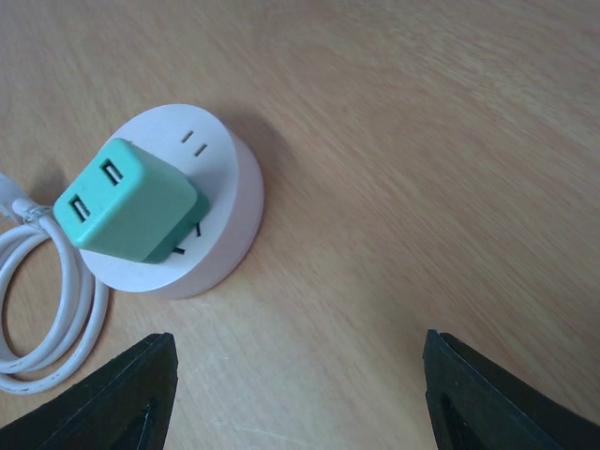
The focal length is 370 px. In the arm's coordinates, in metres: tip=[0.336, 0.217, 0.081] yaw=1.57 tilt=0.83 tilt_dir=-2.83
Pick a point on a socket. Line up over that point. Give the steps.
Socket: pixel (225, 178)
Spot straight below the gripper: (351, 351)
Error right in the picture ≈ -0.049 m
Error up in the picture ≈ 0.075 m
Picture right, in the arm's axes = (cos(yaw), sin(yaw)) = (cos(1.57), sin(1.57)) = (0.001, 1.000)
Picture up, in the arm's axes = (-sin(yaw), cos(yaw)) = (-1.000, 0.001)
Move = error right · picture right + error up · picture up = -0.049 · (0.001, 1.000) + 0.075 · (-1.000, 0.001) = (-0.075, -0.049) m
Goal = tip + move = (0.336, 0.217) + (-0.075, -0.049) = (0.261, 0.168) m
Length of the move = √((-0.075)² + (-0.049)²) = 0.090 m
Lined up before moving (within 0.02 m)? 0.090 ≥ 0.02, so no
